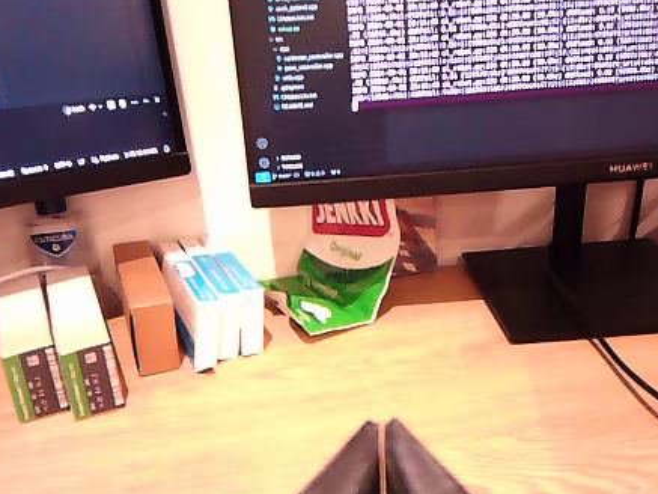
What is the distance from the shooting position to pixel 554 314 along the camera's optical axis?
0.527 metres

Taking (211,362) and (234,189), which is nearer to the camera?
(211,362)

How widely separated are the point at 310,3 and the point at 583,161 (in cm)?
22.3

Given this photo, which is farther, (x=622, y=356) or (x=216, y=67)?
(x=216, y=67)

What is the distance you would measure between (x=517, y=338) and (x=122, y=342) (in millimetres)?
315

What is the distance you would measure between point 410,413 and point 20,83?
1.159 feet

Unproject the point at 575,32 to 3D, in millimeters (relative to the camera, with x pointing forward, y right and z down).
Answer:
(471, 169, -146)

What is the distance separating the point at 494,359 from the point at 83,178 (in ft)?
1.109

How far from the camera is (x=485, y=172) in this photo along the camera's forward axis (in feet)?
1.642

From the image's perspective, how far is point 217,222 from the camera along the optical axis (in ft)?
2.071

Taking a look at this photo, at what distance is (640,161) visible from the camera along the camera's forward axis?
49.8cm

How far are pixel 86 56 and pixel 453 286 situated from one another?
34.8 centimetres

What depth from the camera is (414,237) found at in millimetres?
642

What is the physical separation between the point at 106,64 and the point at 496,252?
0.379 meters

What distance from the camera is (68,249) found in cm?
61.6

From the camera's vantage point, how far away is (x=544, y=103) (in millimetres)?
485

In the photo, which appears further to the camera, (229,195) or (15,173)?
(229,195)

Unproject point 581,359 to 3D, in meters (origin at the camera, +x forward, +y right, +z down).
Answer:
(0.474, 0.180, 0.080)

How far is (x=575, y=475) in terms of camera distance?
36.1 centimetres

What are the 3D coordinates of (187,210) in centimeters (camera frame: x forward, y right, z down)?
(62.6, -12.7, -3.3)

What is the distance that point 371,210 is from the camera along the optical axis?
0.576 metres
